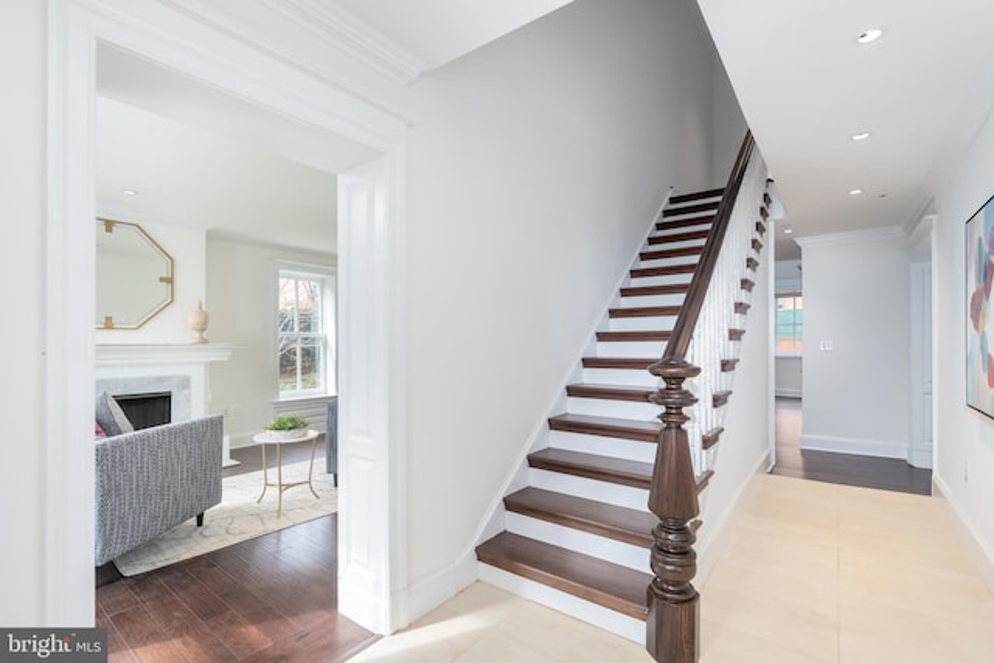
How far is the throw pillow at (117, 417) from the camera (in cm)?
330.2
